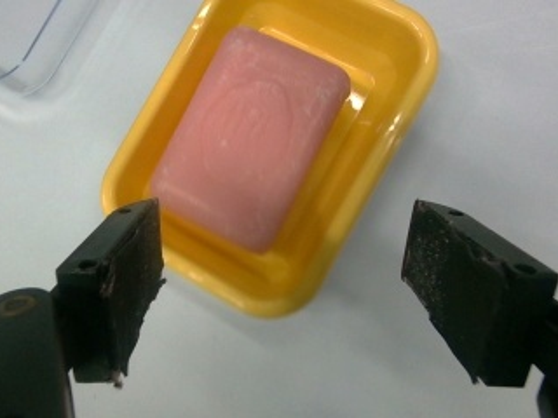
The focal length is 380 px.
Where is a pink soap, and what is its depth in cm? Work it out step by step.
Pixel: (272, 91)
Edge pixels: (204, 226), (294, 47)
Apparent size = sqrt((294 - 204)^2 + (226 - 47)^2) = 200 px
True size: about 7.4 cm
Depth = focal length * true size / apparent size = 380 * 7.4 / 200 = 14.1 cm
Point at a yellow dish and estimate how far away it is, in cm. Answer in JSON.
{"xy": [367, 35], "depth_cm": 15.2}
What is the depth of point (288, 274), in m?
0.15
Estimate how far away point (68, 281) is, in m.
0.07
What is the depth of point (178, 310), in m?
0.18
